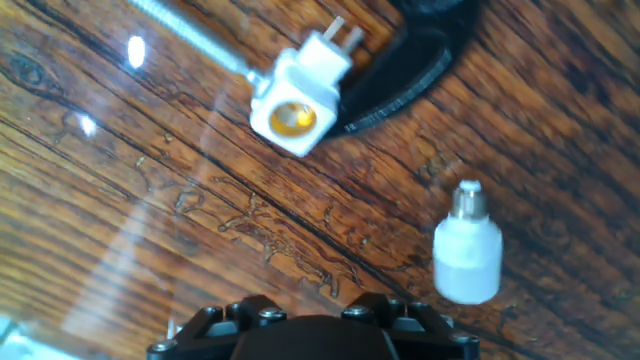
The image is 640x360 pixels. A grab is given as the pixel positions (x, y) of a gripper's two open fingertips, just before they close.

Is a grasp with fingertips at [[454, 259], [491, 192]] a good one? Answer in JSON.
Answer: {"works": false, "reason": "finger_hits_object"}

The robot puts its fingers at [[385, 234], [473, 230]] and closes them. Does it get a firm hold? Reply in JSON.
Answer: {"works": false, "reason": "finger_hits_object"}

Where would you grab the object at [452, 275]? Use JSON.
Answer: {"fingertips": [[421, 241], [512, 236]]}

